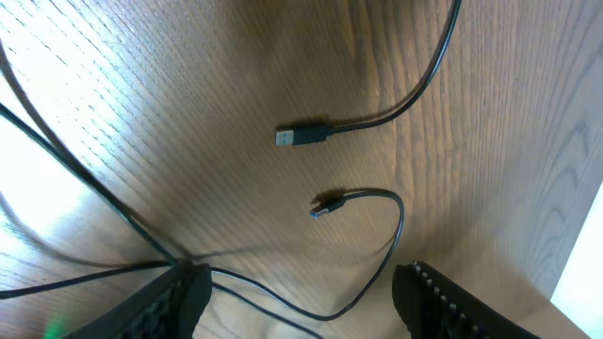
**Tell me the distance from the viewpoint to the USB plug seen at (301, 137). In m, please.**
Approx. 0.229 m

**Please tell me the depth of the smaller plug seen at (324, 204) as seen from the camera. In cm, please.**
Approx. 29.0 cm

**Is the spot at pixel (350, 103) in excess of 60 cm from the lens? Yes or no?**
No

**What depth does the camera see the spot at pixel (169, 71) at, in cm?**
Approx. 17.3 cm

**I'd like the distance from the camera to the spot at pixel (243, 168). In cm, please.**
Approx. 23.1 cm

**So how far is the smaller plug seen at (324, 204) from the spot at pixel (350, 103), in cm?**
Approx. 10.2 cm

